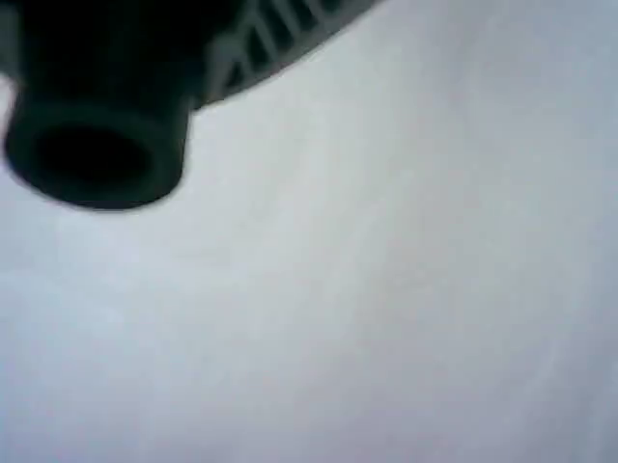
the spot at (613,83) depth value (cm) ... 21.4
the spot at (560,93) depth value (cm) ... 21.5
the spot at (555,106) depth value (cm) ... 21.6
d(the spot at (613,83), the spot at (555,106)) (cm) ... 3.0
